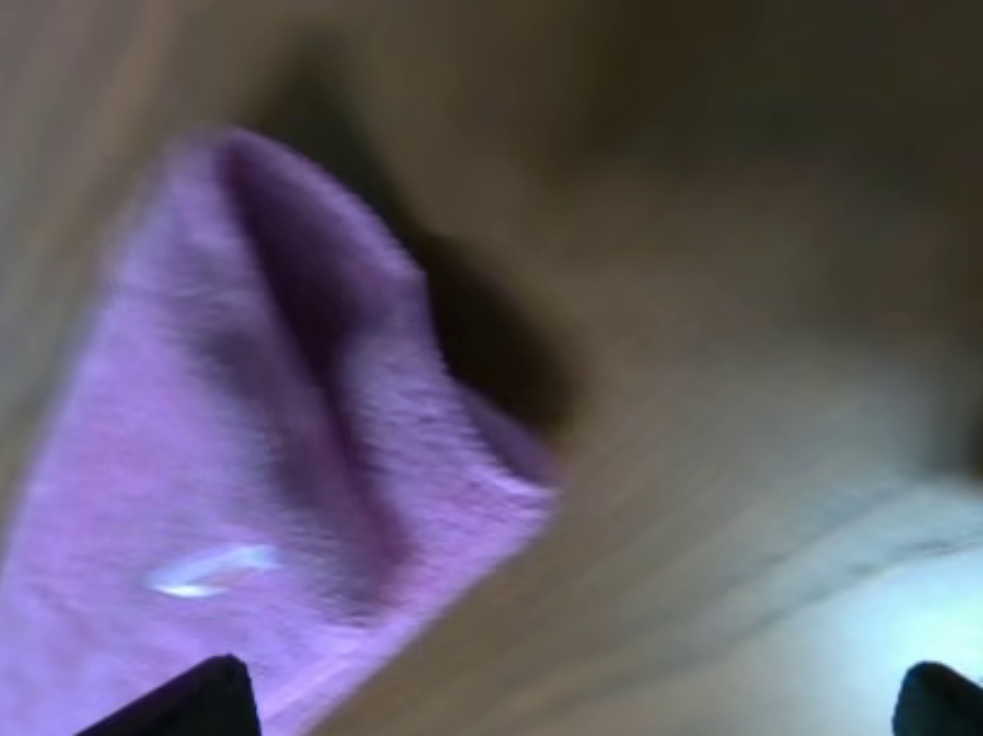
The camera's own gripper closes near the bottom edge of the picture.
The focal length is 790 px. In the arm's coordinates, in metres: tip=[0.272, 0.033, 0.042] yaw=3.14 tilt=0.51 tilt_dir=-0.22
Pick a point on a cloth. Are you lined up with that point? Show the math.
Cloth: at (286, 487)
Spot straight below the gripper: (711, 546)
Offset right in the image ≈ -0.068 m
Offset up in the image ≈ 0.009 m
Image right, in the arm's axes = (cos(yaw), sin(yaw)) = (cos(3.14), sin(3.14)) = (-1.000, 0.002)
Image up, in the arm's axes = (-sin(yaw), cos(yaw)) = (-0.002, -1.000)
Move = offset right × image right + offset up × image up = -0.068 × (-1.000, 0.002) + 0.009 × (-0.002, -1.000) = (0.068, -0.009) m
New position = tip + move = (0.272, 0.033) + (0.068, -0.009) = (0.340, 0.024) m
Length of the move = √(0.068² + (-0.009)²) = 0.069 m
Lined up (within 0.02 m)? 0.069 ≥ 0.02, so no
